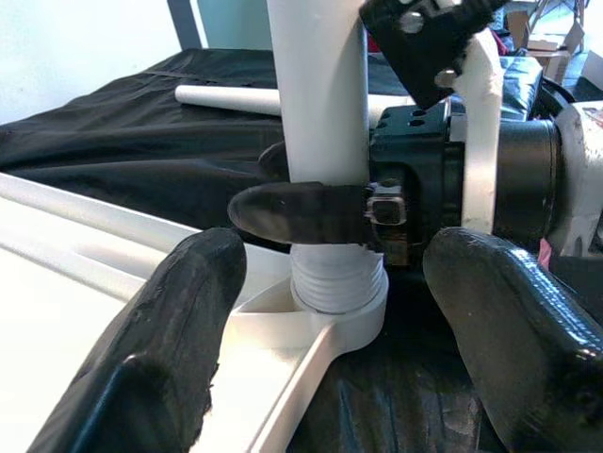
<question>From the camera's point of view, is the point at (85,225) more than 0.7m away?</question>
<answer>No</answer>
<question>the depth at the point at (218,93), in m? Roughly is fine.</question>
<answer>0.45m</answer>
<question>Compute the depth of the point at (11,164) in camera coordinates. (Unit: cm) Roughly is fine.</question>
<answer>34cm</answer>
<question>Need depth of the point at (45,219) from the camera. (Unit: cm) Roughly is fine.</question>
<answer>30cm</answer>
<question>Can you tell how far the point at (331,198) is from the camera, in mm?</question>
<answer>143mm</answer>
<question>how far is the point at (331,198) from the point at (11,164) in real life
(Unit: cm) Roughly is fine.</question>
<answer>34cm</answer>
